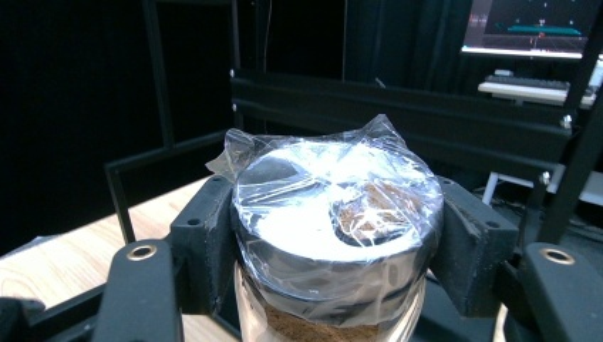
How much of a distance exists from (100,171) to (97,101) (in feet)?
0.822

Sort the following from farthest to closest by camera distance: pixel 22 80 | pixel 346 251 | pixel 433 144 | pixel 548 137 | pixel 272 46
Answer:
1. pixel 272 46
2. pixel 22 80
3. pixel 433 144
4. pixel 548 137
5. pixel 346 251

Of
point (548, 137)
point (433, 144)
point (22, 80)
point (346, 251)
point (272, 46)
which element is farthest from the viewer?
point (272, 46)

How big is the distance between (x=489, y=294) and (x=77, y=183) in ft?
4.248

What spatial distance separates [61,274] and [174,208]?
13.2 centimetres

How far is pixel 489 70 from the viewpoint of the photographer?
1.833 m

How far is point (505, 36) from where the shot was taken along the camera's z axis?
5.277ft

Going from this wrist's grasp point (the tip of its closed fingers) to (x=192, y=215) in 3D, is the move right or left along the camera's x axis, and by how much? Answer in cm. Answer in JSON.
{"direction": "left", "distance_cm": 3.5}

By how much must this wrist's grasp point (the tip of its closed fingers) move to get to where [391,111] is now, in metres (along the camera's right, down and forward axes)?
(0.078, -0.063, 0.184)

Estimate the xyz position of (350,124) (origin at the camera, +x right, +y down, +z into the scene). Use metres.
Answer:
(0.052, -0.049, 0.328)

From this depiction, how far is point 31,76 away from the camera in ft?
2.921

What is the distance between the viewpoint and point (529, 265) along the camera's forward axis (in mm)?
62

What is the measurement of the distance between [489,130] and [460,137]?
0.024 m

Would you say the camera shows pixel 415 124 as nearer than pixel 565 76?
Yes

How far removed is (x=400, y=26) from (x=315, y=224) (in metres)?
2.041

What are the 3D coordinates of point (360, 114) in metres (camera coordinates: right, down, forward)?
(0.061, -0.057, 0.318)

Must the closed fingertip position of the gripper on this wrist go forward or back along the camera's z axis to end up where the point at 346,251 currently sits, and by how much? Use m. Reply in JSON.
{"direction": "back", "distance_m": 0.044}

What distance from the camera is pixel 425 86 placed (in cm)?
211.3

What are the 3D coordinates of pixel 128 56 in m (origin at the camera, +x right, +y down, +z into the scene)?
(-0.601, -0.398, 1.070)

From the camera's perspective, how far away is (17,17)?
828 millimetres

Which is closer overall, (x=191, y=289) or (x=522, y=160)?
(x=191, y=289)

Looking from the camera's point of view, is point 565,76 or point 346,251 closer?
point 346,251

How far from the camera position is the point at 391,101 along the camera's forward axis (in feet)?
0.962

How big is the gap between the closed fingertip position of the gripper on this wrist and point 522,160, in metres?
0.214

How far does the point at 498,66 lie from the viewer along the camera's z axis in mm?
1760

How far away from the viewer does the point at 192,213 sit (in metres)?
0.075

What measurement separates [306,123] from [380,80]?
1606mm
